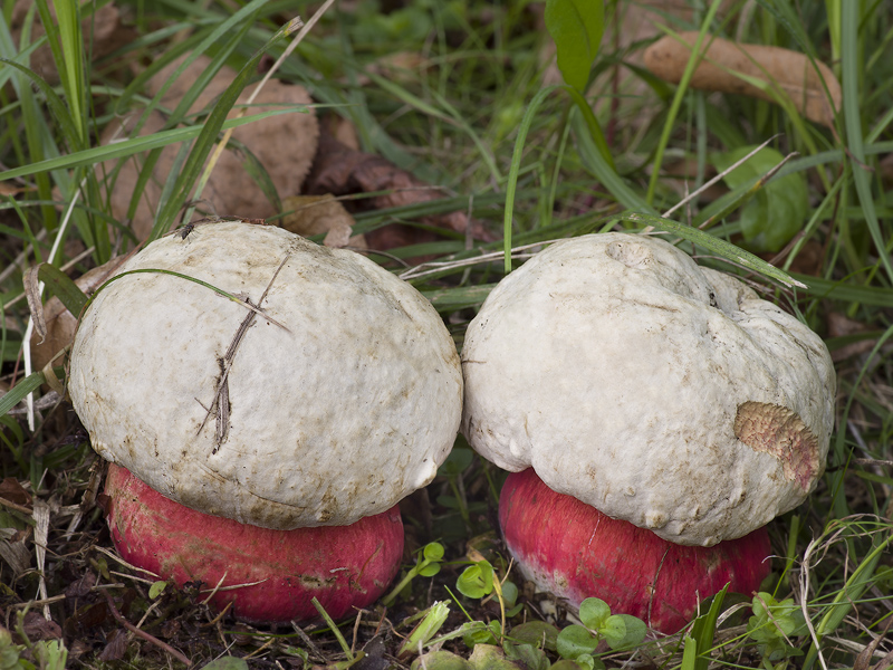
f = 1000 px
Tell me the distance from the camera to the thin dry stick at column 229, row 359. I need it in centimeters.

29.4 cm

For this image, determine the depth of the mushroom at column 263, row 417. I need it in centimeters.

29.2 cm

How far is the thin dry stick at column 229, row 359 away from the mushroom at column 263, row 417 in centimeters?

2.0 cm

How much distance separates the camera from the bolete mushroom at column 642, row 421 in centimeters?

30.3 cm

